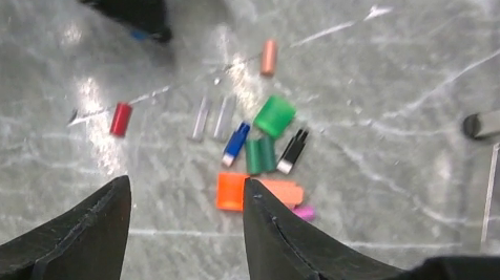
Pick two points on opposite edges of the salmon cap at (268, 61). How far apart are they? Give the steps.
Real size ≈ 3.4 cm
Endpoints: (267, 75), (270, 39)
Size in the image = sqrt((270 - 267)^2 + (75 - 39)^2) = 36 px
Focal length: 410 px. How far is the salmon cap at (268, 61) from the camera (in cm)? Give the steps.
Distance = focal length * real size / size in the image = 410 * 3.4 / 36 = 38.7 cm
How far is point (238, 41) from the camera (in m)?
0.388
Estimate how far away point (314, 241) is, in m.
0.088
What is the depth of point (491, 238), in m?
0.346
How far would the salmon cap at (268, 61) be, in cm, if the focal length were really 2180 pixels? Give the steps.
Distance = focal length * real size / size in the image = 2180 * 3.4 / 36 = 205.9 cm
